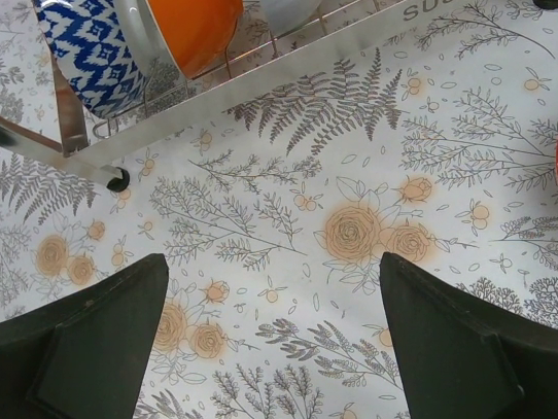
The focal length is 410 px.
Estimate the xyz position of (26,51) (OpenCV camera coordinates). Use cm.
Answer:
(-29.4, -18.3, 46.4)

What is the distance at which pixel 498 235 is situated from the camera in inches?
10.58

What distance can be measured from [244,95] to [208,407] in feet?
0.777

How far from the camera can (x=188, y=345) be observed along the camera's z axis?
32.4cm

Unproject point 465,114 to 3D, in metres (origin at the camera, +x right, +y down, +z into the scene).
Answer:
(0.135, -0.068, 0.291)

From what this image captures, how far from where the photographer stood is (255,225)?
32.7 cm

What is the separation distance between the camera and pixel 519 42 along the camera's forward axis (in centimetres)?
28.9

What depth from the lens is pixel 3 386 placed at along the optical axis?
2.38 inches

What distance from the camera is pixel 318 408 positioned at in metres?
0.283

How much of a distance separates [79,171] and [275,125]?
0.544 feet

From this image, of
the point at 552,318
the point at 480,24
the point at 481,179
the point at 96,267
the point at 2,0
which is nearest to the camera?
the point at 552,318

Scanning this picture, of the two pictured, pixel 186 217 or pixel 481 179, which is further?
pixel 186 217

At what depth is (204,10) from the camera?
25.6cm

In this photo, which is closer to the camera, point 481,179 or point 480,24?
point 481,179

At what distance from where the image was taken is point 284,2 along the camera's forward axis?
247 mm

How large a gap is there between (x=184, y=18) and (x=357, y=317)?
230mm

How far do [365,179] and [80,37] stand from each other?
21.8cm

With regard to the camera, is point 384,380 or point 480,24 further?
point 480,24

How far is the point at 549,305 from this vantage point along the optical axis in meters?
0.252

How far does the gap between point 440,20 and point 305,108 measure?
0.405 feet

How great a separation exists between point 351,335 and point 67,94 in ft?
0.972

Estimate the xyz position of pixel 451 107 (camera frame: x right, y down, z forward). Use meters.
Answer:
(0.126, -0.075, 0.295)

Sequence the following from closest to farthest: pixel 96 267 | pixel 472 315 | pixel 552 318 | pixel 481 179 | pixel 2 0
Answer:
pixel 472 315
pixel 552 318
pixel 481 179
pixel 96 267
pixel 2 0
